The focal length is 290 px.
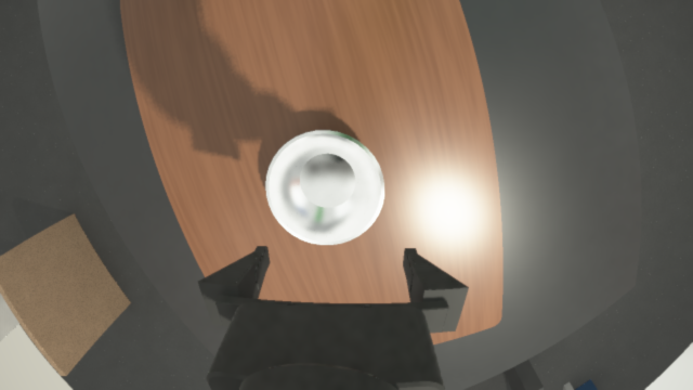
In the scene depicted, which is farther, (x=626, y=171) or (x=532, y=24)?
(x=626, y=171)

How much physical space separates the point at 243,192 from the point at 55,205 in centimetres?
171.7

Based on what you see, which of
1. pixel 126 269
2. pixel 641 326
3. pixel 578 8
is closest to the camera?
pixel 578 8

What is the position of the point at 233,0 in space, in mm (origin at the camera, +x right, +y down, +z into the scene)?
(-113, -194, 228)

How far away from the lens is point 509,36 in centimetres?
23.1

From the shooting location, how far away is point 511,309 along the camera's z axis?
0.33 meters

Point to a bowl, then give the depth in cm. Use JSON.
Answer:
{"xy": [325, 187], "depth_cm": 28.1}

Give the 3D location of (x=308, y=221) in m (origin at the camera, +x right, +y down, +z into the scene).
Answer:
(-0.037, 0.026, 0.278)

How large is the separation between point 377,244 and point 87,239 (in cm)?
161.6

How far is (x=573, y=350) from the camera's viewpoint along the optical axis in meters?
1.25

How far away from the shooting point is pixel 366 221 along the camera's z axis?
0.26 metres

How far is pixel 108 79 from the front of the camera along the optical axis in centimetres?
25.1

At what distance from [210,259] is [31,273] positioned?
1.31 m

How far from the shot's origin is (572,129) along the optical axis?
0.26 metres

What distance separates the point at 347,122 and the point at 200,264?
24.4 cm

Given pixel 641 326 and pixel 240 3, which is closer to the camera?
pixel 240 3

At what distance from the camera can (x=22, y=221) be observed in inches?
43.54

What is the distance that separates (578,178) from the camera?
273 mm
